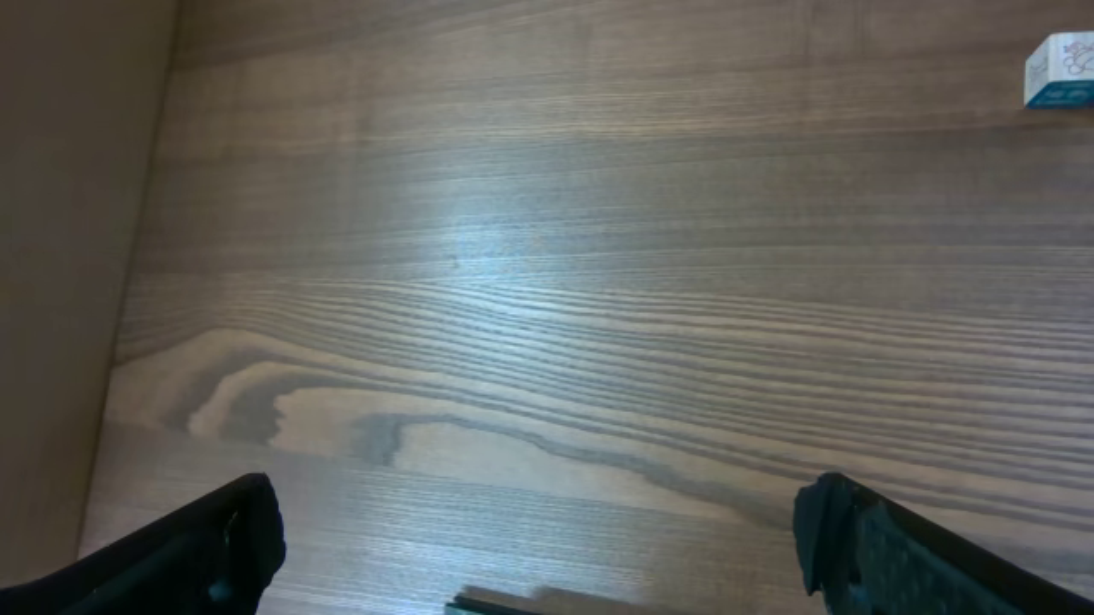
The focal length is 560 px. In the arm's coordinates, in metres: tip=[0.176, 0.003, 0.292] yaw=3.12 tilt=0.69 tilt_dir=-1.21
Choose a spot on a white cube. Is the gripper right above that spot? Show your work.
White cube: pixel (1062, 60)
Where the gripper would land: (676, 433)
Offset right in the image ~ 0.231 m
Offset up in the image ~ 0.219 m
Image right, in the arm's axes = (cos(yaw), sin(yaw)) = (cos(3.12), sin(3.12)) = (-1.000, 0.022)
Image up, in the arm's axes = (-sin(yaw), cos(yaw)) = (-0.022, -1.000)
Move = offset right * image right + offset up * image up = 0.231 * (-1.000, 0.022) + 0.219 * (-0.022, -1.000) = (-0.236, -0.214) m
Goal = tip + move = (0.176, 0.003) + (-0.236, -0.214) = (-0.060, -0.211) m
Distance to move = sqrt((-0.236)**2 + (-0.214)**2) = 0.319 m
Lined up (within 0.02 m)? 0.319 >= 0.02, so no
